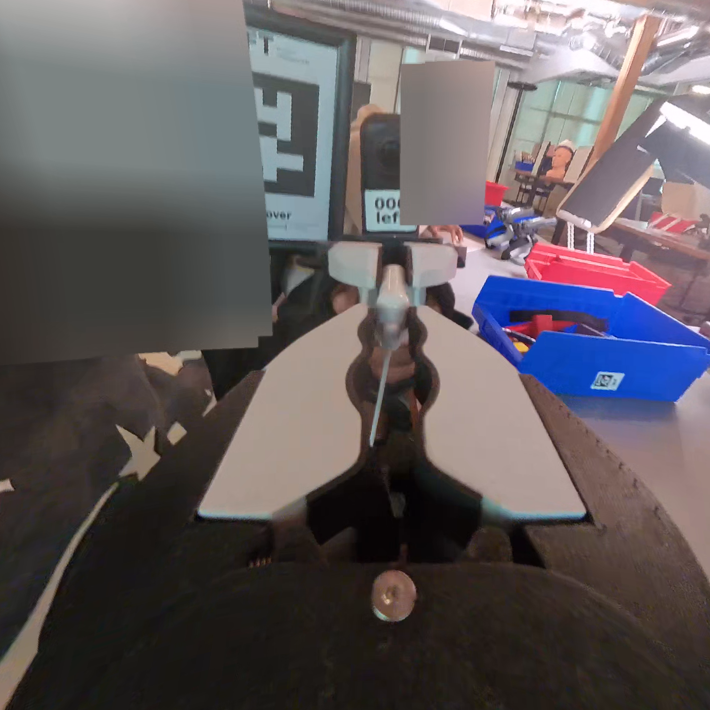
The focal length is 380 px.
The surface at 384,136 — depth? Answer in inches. 9.7in
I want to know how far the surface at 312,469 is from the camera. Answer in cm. 7.3cm
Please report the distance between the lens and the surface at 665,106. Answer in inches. 28.3in
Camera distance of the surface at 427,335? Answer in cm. 10.8cm
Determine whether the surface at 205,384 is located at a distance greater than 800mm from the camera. no
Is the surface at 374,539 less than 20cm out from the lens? no
